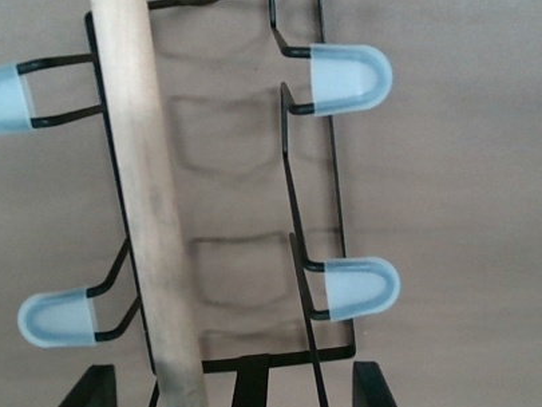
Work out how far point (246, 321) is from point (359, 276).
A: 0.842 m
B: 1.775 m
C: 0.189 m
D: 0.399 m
C
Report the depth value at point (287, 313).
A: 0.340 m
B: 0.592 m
A
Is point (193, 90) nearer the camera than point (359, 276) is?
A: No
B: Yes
A
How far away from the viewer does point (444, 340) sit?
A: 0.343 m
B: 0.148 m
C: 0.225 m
A
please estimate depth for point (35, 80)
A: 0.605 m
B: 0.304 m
B
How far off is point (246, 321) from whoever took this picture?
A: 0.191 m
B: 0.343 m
B
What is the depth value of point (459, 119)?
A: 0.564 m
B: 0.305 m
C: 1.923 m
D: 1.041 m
B
